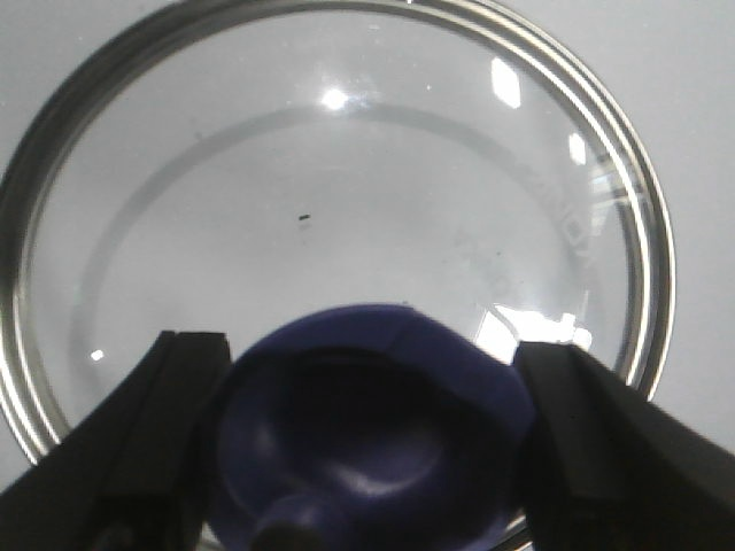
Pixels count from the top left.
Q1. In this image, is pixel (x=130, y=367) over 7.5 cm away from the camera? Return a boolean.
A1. true

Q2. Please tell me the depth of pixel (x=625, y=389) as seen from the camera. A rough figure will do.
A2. It's about 9 cm away.

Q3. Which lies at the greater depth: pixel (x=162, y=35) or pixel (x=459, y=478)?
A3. Pixel (x=162, y=35) is the farther one.

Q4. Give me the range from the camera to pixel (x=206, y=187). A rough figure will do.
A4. 18 cm from the camera.

